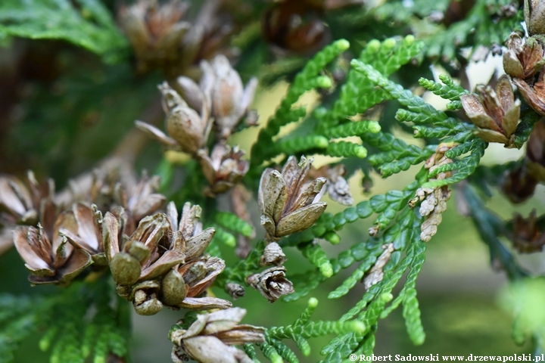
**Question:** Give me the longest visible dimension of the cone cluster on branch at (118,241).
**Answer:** Probably 0.035 m.

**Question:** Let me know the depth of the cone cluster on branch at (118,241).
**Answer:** I'd estimate 0.106 m.

